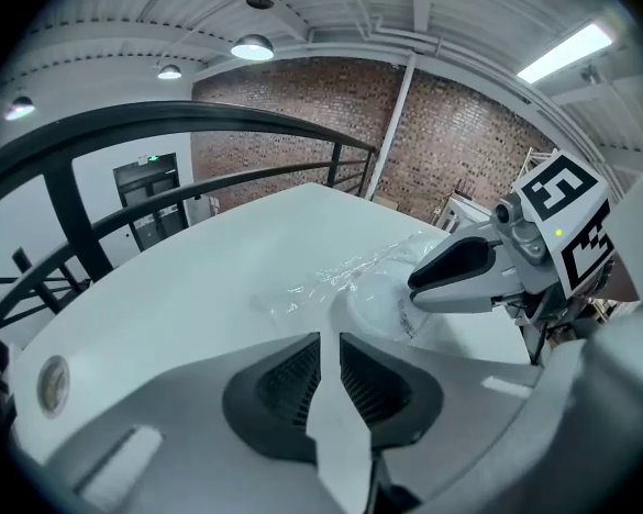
Q: depth of the bag seen at column 341, row 275
A: 105 millimeters B: 49 millimeters C: 225 millimeters
A: C: 225 millimeters
Q: How far does the camera sit from point column 192, row 300?
A: 249 millimeters B: 420 millimeters C: 148 millimeters
A: C: 148 millimeters
Q: What's the depth to point column 284, row 237?
A: 121 millimeters B: 265 millimeters
A: B: 265 millimeters
